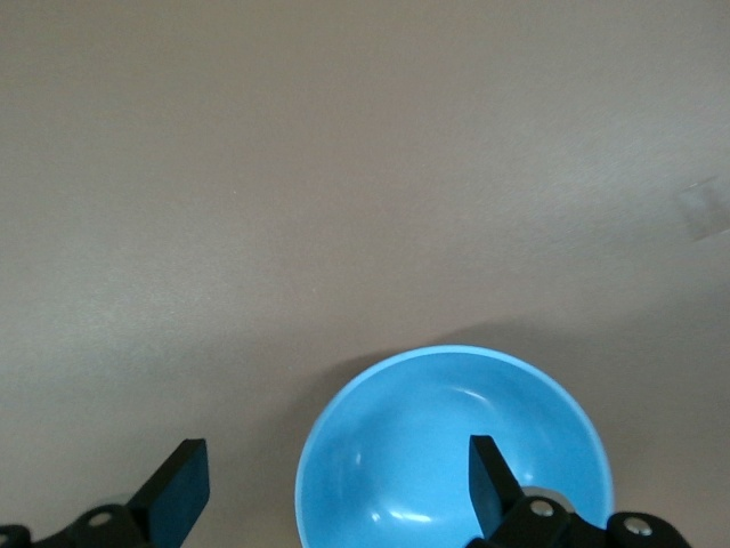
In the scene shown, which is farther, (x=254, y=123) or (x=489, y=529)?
(x=254, y=123)

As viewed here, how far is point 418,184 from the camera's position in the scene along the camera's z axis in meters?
0.24

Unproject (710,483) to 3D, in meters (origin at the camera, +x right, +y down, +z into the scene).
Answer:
(0.183, 0.110, 0.235)

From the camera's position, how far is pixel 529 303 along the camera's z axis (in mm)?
239

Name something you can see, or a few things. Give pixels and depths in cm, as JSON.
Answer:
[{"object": "bowl", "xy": [434, 457], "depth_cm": 23.0}]

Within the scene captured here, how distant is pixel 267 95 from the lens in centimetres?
24.3

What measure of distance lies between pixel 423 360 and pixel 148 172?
0.599 ft

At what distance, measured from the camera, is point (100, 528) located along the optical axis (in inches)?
3.95

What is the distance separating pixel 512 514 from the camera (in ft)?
0.34

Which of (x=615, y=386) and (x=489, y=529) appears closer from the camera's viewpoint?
(x=489, y=529)

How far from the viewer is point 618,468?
23.8cm

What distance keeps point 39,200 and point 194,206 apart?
0.09 meters

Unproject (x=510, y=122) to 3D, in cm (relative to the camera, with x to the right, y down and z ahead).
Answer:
(7.7, -8.5, 23.8)

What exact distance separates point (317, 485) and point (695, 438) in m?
0.20

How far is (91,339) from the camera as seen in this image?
0.813ft

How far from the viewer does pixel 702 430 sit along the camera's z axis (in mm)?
235

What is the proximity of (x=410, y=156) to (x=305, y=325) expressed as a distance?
0.11 m

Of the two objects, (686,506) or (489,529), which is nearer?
(489,529)
